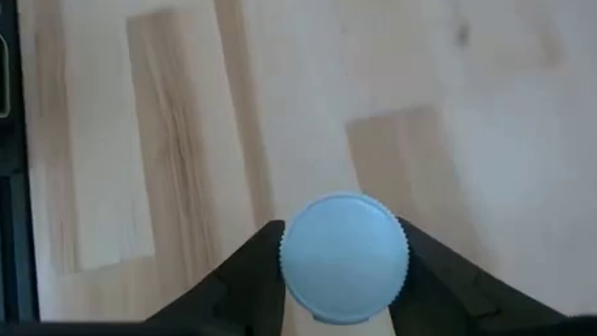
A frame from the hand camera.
The estimated depth of point (12, 37) from the camera is 20 cm.
Measured point to point, the white-capped bottle at pixel (344, 260) and point (316, 32) are 13 cm apart.
Between point (184, 191) and the white-capped bottle at pixel (344, 260), the one lying at greater depth is point (184, 191).
Seen from the camera, point (433, 287) lies at a depth of 7 cm.
Of point (271, 254) and point (316, 32), the camera is farther from point (316, 32).
The camera sees point (295, 156) at a depth of 18 cm.
The image puts point (161, 20) at a depth of 20 cm.
